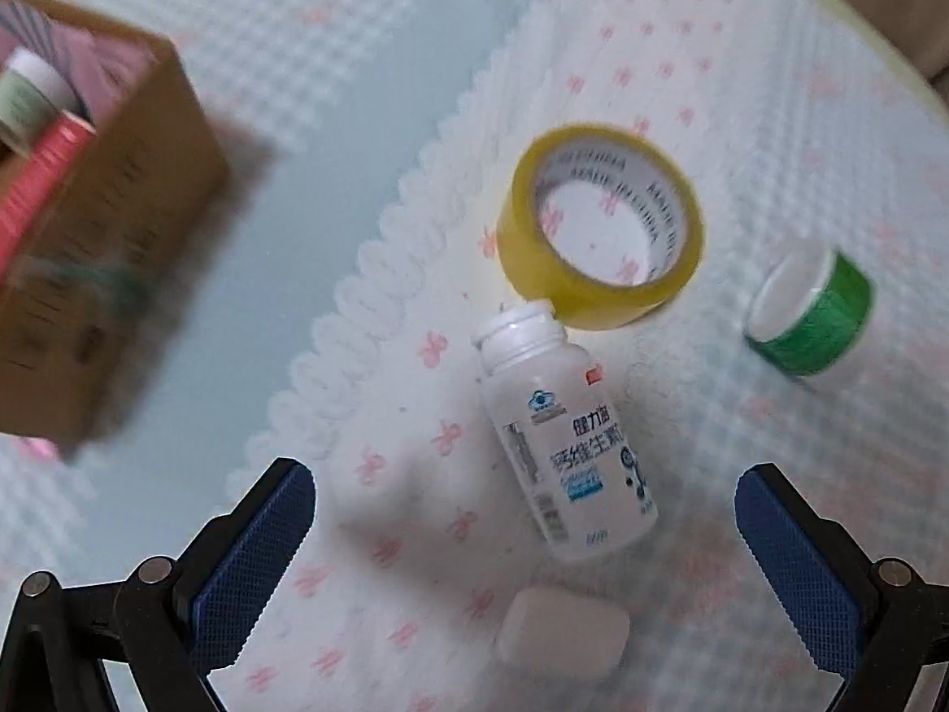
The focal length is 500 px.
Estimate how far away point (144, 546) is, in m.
0.157
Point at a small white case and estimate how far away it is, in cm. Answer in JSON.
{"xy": [564, 635], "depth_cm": 18.2}
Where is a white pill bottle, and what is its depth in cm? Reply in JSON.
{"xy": [568, 432], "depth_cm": 17.4}
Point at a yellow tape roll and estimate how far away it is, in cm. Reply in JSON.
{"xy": [599, 227], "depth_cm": 24.8}
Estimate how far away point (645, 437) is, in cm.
22.4
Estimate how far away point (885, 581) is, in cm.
6.1
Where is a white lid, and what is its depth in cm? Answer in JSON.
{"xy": [811, 306], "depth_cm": 20.2}
